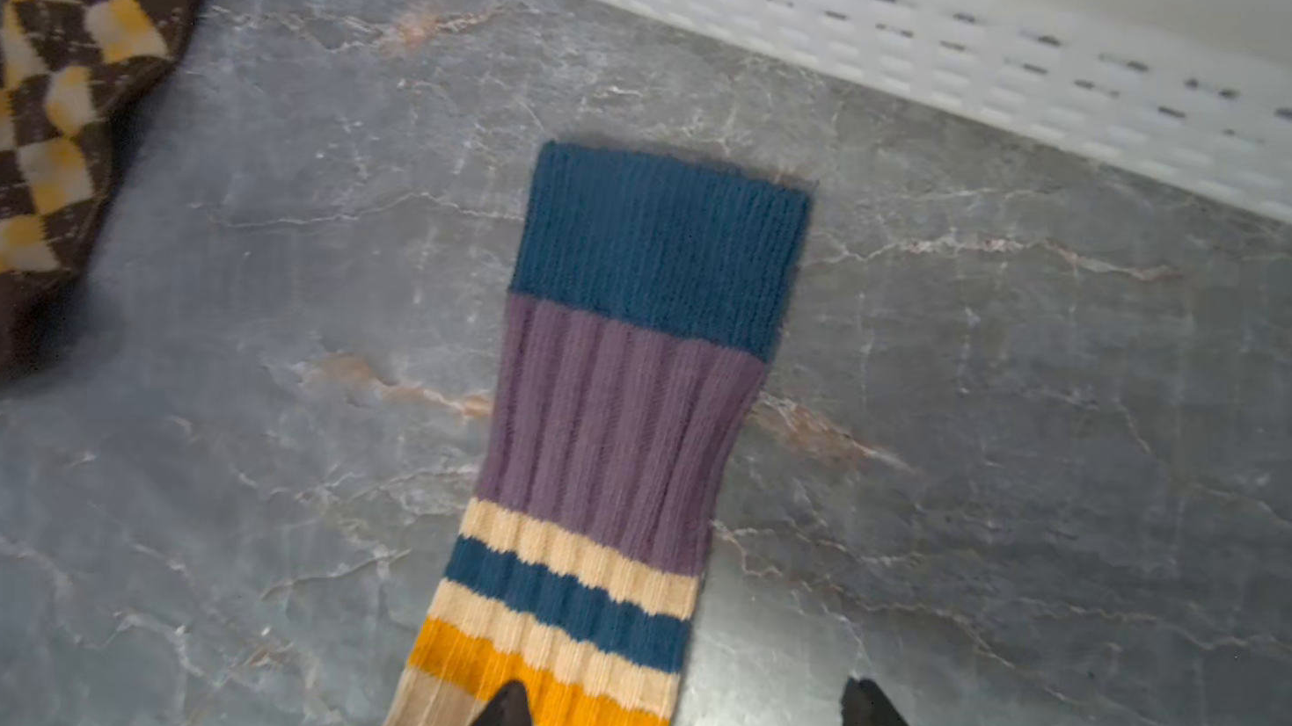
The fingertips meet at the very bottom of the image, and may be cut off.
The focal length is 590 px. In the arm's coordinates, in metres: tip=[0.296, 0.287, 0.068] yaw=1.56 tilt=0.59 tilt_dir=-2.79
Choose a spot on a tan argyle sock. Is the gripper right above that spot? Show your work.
Tan argyle sock: pixel (6, 191)
Going straight down, the gripper lands at: (737, 619)
Error right in the image ≈ -0.253 m
Error up in the image ≈ 0.120 m
Image right, in the arm's axes = (cos(yaw), sin(yaw)) = (cos(1.56), sin(1.56)) = (0.011, 1.000)
Image up, in the arm's axes = (-sin(yaw), cos(yaw)) = (-1.000, 0.011)
Move = error right × image right + error up × image up = -0.253 × (0.011, 1.000) + 0.120 × (-1.000, 0.011) = (-0.123, -0.252) m
New position = tip + move = (0.296, 0.287) + (-0.123, -0.252) = (0.173, 0.035) m
Distance to move = √((-0.123)² + (-0.252)²) = 0.280 m
Lined up (within 0.02 m)? 0.280 ≥ 0.02, so no
